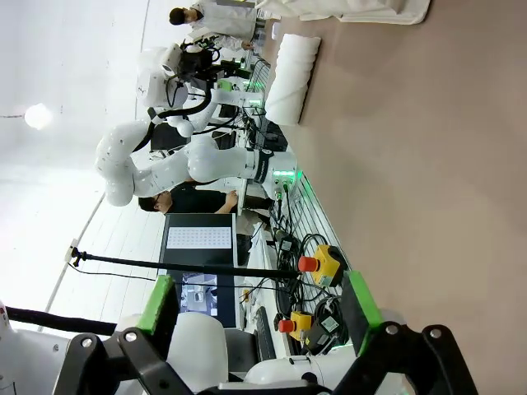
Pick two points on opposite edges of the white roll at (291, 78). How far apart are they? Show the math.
Actual size ≈ 7.5 cm
Edges: (275, 75), (308, 83)
Size in the image = √((308 - 275)² + (83 - 75)²) = 34 px
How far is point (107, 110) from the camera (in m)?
4.33
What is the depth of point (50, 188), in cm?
376.4
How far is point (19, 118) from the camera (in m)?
3.78
